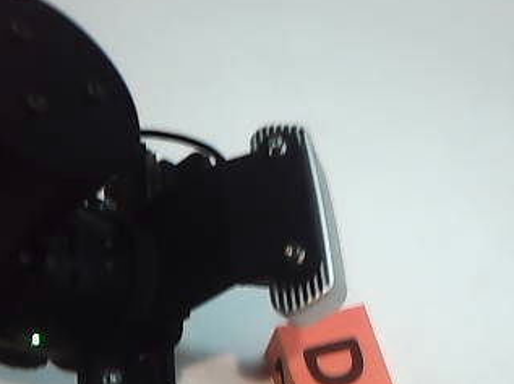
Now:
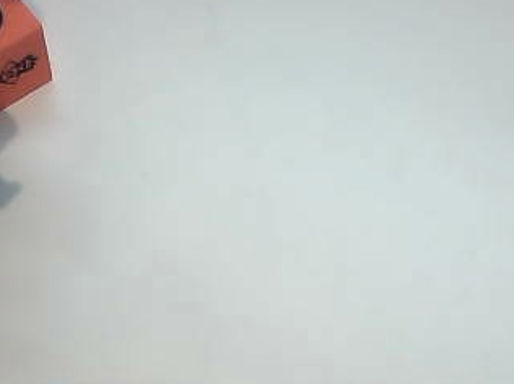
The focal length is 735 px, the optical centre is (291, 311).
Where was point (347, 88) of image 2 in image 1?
[433, 208]
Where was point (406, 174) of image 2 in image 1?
[484, 293]
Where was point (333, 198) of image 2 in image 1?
[412, 311]
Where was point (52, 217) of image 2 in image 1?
hidden
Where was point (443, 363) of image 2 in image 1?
out of view
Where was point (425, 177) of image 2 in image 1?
[503, 297]
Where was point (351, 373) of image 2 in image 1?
out of view
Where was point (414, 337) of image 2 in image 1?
out of view
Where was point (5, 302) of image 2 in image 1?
out of view
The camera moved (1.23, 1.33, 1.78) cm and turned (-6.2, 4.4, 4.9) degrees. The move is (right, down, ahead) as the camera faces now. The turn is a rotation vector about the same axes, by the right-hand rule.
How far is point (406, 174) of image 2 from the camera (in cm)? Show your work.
Same point in image 1: (484, 293)
Lens distortion: small
Corrected for the turn = (484, 293) rotated by (6.2, -4.4, -4.9) degrees = (421, 200)
Shift in y = 200 − 174 = 26 px
Pixels from centre = 200 − 311 = -111 px
Depth = (focal length × move down − pixels from centre × move ahead) / shift = (735 × 1.33 − (-111) × 1.78) / 26 = (977.55 − (-197.58)) / 26 = 1175.13 / 26 = 45.2 cm
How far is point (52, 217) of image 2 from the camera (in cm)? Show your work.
Same point in image 1: hidden, so can't triangulate
Depth by eye ≈ 40.7 cm
